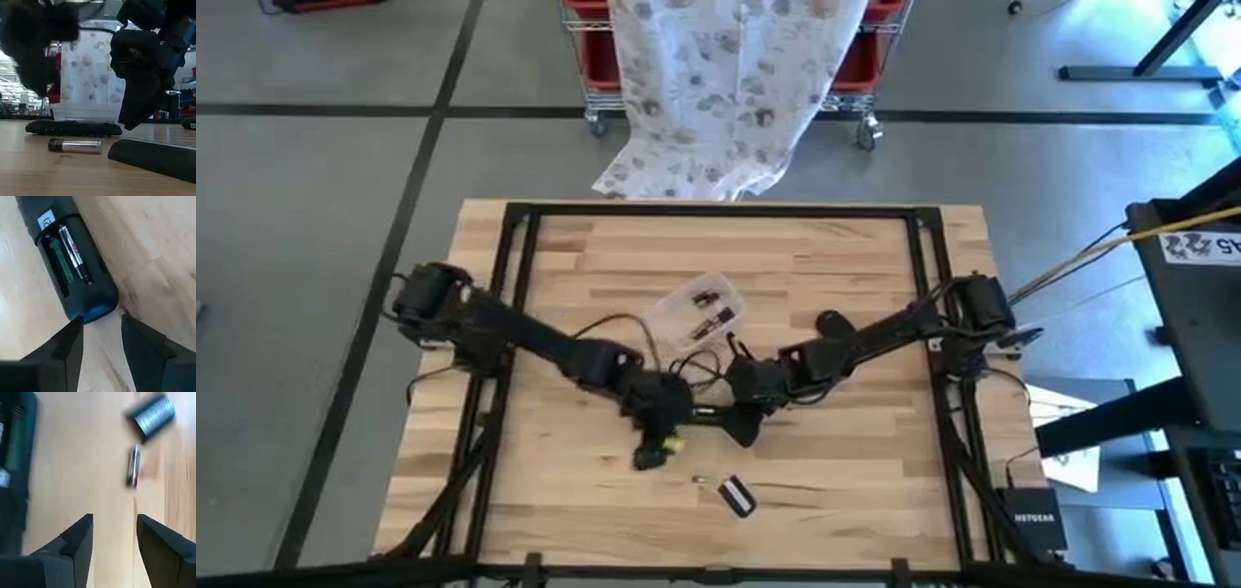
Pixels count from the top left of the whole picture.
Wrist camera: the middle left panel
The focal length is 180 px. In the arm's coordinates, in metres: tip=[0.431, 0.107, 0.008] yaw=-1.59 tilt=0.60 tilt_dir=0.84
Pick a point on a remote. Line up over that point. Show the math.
Remote: pixel (67, 266)
Where the gripper would land: (112, 321)
Error right in the image ≈ -0.025 m
Error up in the image ≈ 0.036 m
Image right, in the arm's axes = (cos(yaw), sin(yaw)) = (cos(-1.59), sin(-1.59)) = (-0.019, -1.000)
Image up, in the arm's axes = (-sin(yaw), cos(yaw)) = (1.000, -0.019)
Move = error right × image right + error up × image up = -0.025 × (-0.019, -1.000) + 0.036 × (1.000, -0.019) = (0.036, 0.024) m
Target = tip + move = (0.431, 0.107) + (0.036, 0.024) = (0.467, 0.131) m
Length of the move = √(0.036² + 0.024²) = 0.043 m
Lined up before the move (within 0.02 m)? 0.043 ≥ 0.02, so no
